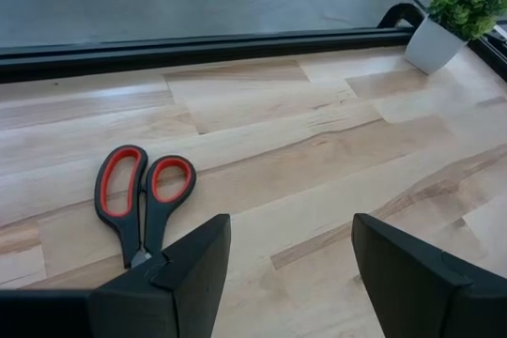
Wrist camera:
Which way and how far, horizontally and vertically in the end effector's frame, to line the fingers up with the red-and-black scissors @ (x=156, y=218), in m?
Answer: left by 0.094, then down by 0.056
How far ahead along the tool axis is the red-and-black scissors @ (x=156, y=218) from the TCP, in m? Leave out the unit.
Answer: 0.107
